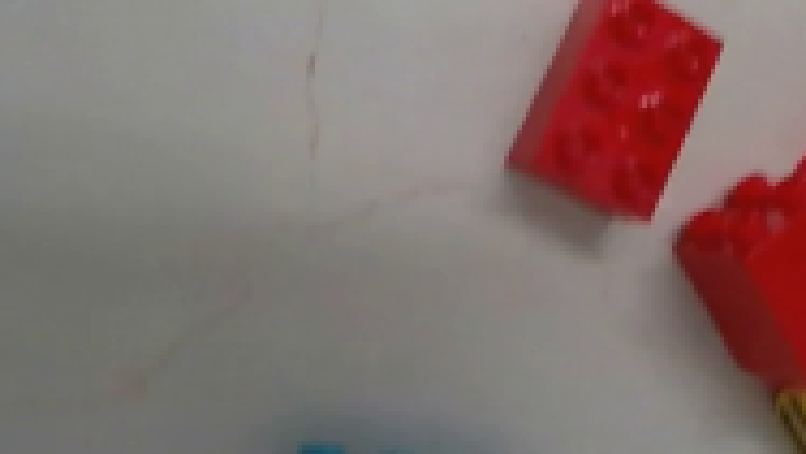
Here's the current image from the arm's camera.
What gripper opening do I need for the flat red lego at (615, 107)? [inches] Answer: 1.4 inches.
